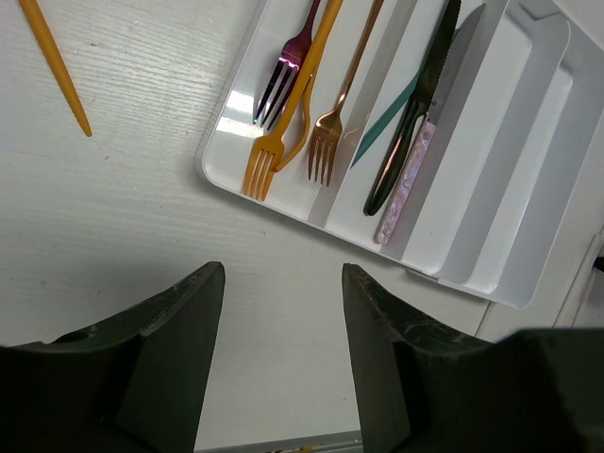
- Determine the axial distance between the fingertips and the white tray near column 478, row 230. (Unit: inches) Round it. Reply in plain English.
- Only counting the approach direction, the white tray near column 478, row 230 is forward of the fingertip plane by 6 inches.
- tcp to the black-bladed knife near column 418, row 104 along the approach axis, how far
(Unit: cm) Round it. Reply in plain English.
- Only counting the approach direction, the black-bladed knife near column 418, row 104 is forward of the fingertip plane by 21 centimetres.
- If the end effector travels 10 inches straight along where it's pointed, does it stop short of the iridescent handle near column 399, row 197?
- no
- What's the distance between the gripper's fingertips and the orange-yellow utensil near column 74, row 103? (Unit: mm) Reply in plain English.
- Distance from the claw tips to the orange-yellow utensil near column 74, row 103 is estimated at 182 millimetres.
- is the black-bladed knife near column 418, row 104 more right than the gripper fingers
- yes
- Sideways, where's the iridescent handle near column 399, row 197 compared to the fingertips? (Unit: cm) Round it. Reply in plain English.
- Seen from the wrist camera, the iridescent handle near column 399, row 197 is offset from the fingertips by 10 centimetres right.
